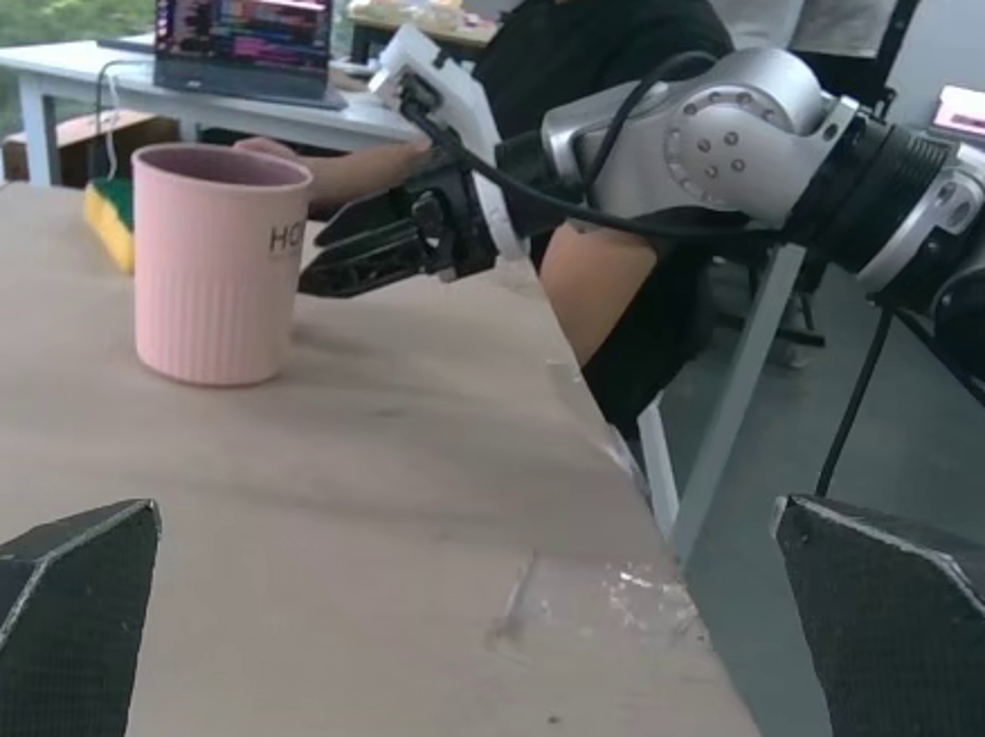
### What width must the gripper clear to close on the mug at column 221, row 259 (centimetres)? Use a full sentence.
Edge to edge, the mug at column 221, row 259 spans 7.1 centimetres.

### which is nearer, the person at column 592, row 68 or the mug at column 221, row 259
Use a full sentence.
Comparing the person at column 592, row 68 with the mug at column 221, row 259, the nearer to the camera is the mug.

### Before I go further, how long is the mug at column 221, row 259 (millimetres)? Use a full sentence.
The object referred to as the mug at column 221, row 259 is roughly 109 millimetres long.

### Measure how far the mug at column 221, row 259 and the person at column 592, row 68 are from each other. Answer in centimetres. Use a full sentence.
The actual distance between the mug at column 221, row 259 and the person at column 592, row 68 is close to 65.1 centimetres.

